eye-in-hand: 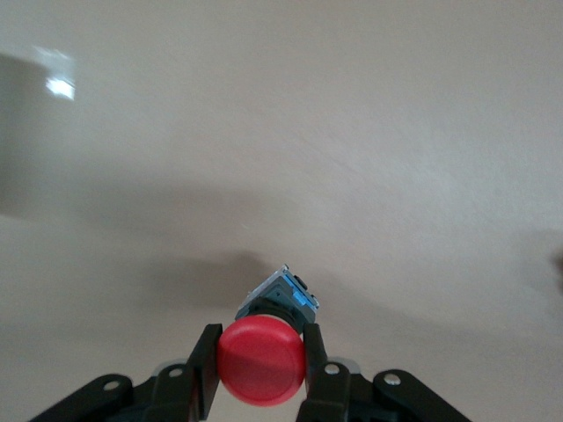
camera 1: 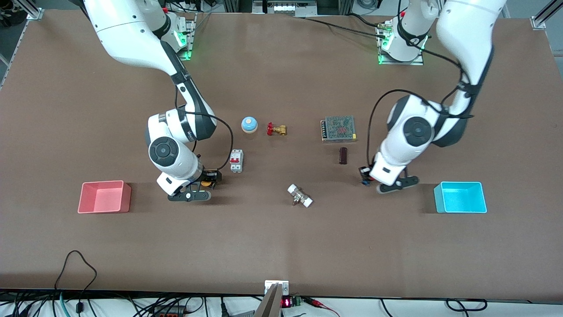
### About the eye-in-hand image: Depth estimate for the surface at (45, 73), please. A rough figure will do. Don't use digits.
twenty-three centimetres

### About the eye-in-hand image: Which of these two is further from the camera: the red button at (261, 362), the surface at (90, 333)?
the surface at (90, 333)

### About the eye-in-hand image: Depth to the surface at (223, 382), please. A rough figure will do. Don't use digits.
fourteen centimetres

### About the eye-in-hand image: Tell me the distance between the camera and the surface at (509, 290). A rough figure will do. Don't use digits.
twenty-five centimetres

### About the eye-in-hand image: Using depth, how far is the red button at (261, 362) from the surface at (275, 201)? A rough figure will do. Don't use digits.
thirteen centimetres

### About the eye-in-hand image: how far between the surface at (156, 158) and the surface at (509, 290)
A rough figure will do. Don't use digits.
twenty-eight centimetres

